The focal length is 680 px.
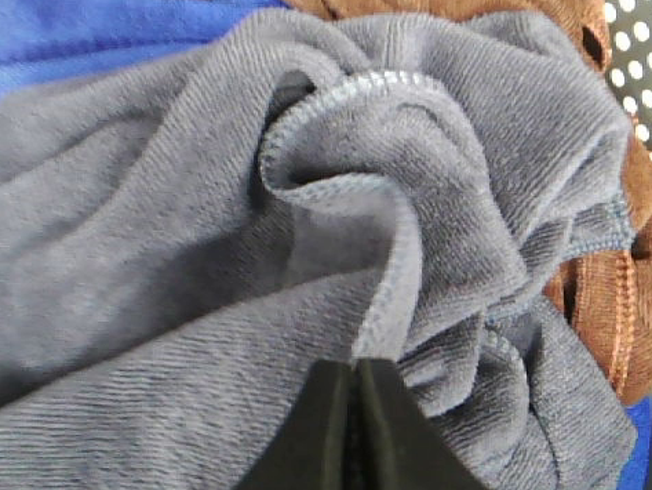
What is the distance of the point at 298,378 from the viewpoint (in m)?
0.16

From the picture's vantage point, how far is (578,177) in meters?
0.18

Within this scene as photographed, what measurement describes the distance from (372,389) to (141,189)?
0.09 metres

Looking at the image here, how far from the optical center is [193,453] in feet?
0.54

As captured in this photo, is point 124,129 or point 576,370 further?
point 576,370

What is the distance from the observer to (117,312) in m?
0.18

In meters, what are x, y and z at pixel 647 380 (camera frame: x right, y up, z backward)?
(0.103, -0.043, -0.218)

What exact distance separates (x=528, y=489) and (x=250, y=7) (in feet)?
0.56

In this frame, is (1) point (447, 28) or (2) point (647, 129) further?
(2) point (647, 129)

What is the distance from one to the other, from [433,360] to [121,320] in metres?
0.08

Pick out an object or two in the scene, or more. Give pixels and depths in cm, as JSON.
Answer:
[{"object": "dark grey towel", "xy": [186, 261], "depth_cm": 18.3}]

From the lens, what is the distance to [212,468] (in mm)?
163

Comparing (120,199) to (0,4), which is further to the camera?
(0,4)

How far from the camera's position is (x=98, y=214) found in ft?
0.54

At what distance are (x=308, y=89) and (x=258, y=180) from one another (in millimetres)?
28

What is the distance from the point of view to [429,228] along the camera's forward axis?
179 mm

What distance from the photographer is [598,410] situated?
205mm

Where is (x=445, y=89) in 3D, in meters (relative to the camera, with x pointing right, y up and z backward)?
(0.031, 0.040, -0.173)
